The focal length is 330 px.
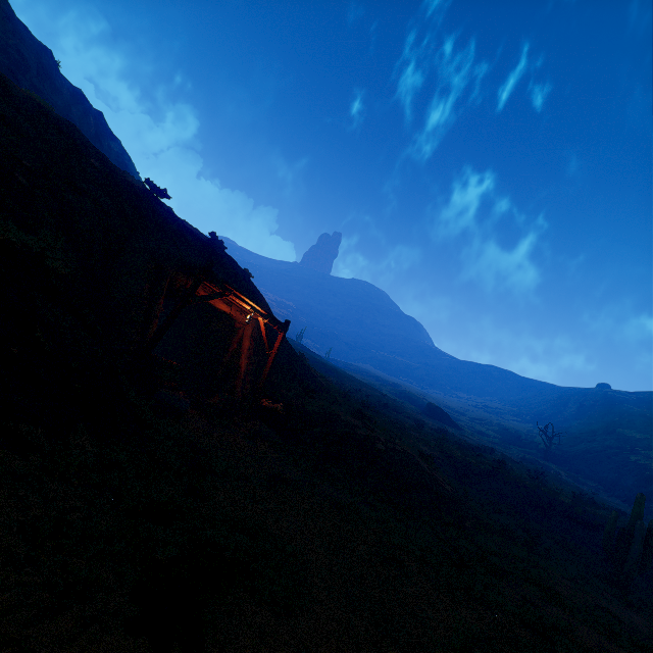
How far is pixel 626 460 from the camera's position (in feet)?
153

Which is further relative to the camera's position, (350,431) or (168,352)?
(168,352)

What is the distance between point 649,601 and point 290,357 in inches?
766

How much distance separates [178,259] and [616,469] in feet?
197

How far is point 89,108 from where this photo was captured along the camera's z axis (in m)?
35.4

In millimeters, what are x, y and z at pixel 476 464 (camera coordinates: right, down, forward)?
(10868, 9984, 23578)

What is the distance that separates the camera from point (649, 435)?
181ft

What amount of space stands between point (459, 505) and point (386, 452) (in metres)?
3.70

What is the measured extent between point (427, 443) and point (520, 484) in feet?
23.0

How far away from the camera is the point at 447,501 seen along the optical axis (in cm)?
1338

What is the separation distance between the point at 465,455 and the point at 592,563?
28.1ft

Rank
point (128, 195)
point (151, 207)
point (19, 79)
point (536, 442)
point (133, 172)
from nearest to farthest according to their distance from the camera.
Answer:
point (128, 195), point (151, 207), point (19, 79), point (133, 172), point (536, 442)

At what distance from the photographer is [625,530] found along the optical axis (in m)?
14.6

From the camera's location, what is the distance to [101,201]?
38.3 feet

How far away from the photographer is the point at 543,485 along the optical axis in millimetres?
26094

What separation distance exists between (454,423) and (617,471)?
2116 cm

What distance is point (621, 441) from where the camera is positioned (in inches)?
2115

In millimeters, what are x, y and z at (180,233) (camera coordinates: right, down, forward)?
(-7084, -4517, 15797)

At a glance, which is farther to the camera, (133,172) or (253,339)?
(133,172)

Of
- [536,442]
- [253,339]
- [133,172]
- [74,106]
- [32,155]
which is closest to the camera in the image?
[32,155]

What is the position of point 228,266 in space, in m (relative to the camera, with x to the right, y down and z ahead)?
(-5.45, -3.30, 18.06)

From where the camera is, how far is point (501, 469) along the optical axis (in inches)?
941

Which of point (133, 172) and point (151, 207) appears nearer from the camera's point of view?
point (151, 207)
